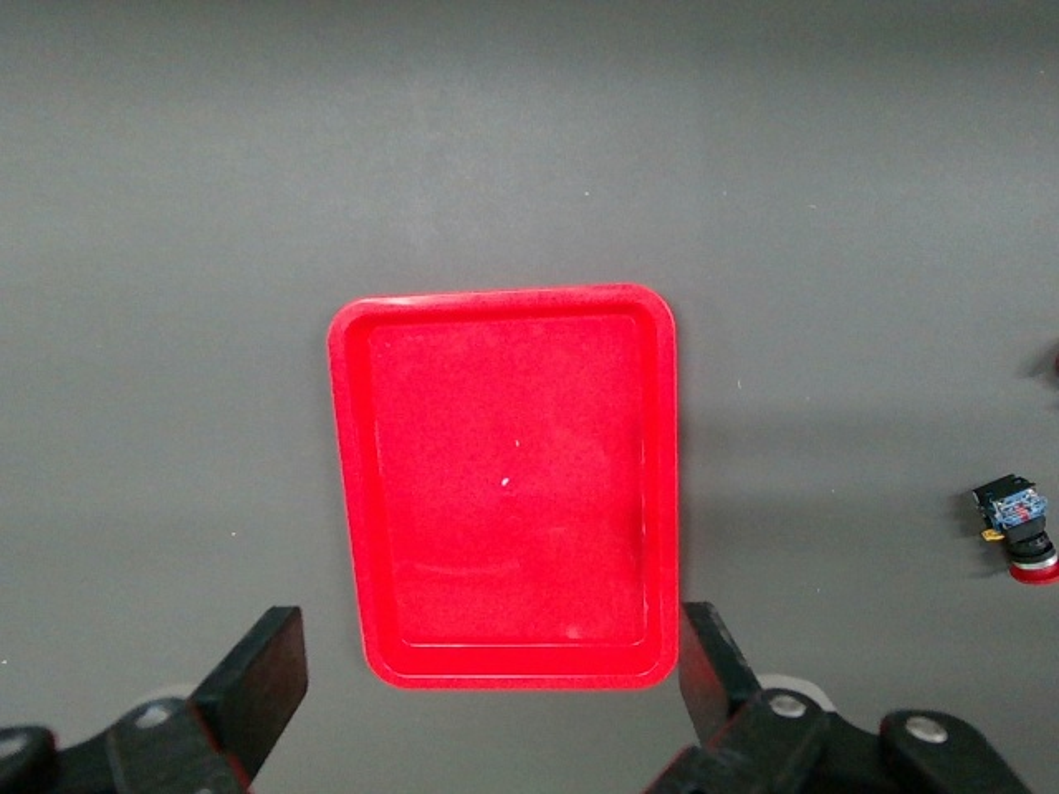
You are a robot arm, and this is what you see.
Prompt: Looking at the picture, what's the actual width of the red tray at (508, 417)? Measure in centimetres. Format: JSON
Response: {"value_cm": 26.5}

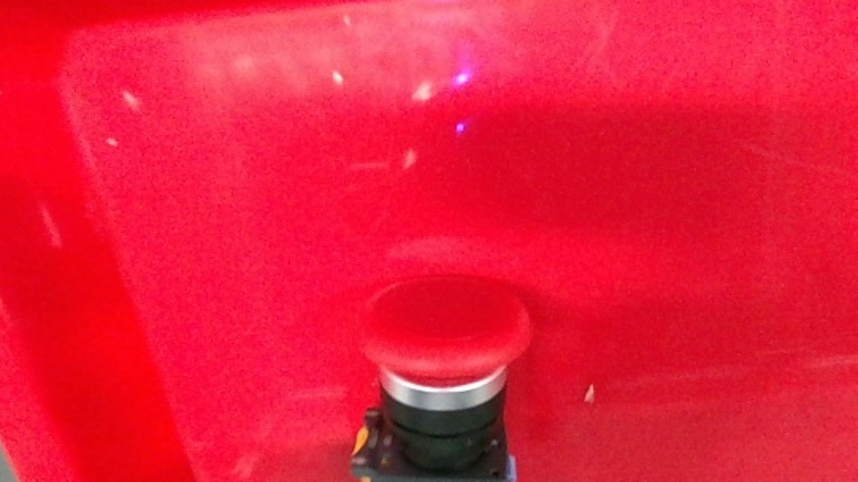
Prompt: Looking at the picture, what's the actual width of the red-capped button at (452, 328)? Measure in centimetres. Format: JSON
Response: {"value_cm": 4.0}

